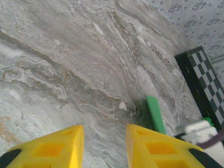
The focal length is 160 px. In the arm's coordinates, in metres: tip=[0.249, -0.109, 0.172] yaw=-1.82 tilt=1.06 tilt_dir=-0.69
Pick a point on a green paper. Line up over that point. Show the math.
Green paper: pixel (155, 114)
Where the gripper would land: (30, 143)
Offset right in the image ≈ 0.249 m
Offset up in the image ≈ 0.068 m
Image right, in the arm's axes = (cos(yaw), sin(yaw)) = (cos(-1.82), sin(-1.82)) = (-0.247, -0.969)
Image up, in the arm's axes = (-sin(yaw), cos(yaw)) = (0.969, -0.247)
Move = offset right × image right + offset up × image up = 0.249 × (-0.247, -0.969) + 0.068 × (0.969, -0.247) = (0.004, -0.258) m
New position = tip + move = (0.249, -0.109) + (0.004, -0.258) = (0.253, -0.367) m
Length of the move = √(0.004² + (-0.258)²) = 0.258 m
Lined up before the move (within 0.02 m)? 0.258 ≥ 0.02, so no
